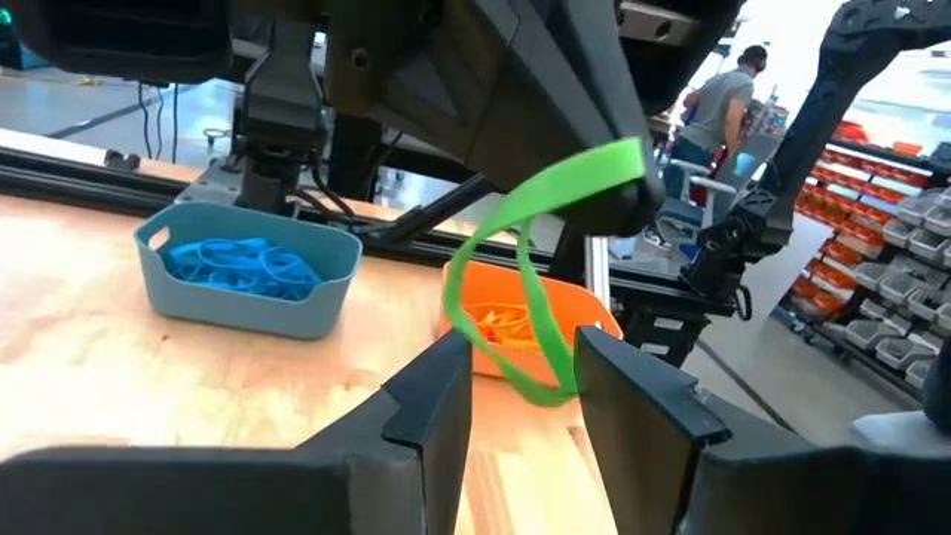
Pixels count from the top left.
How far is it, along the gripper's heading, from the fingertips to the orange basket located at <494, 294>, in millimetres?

Close to 322 millimetres.

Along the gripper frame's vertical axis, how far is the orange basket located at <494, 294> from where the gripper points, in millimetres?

Go 119 millimetres down.

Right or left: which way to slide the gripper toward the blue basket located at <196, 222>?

Should be left.

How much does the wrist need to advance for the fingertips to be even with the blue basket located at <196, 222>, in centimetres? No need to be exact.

29 centimetres.

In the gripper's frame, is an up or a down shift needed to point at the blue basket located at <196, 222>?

Shift down.

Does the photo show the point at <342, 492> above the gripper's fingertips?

Nope.

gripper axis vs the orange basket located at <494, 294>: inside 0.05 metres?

Nope

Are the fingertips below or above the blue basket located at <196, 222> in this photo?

The fingertips appear below the blue basket located at <196, 222> in the photo.

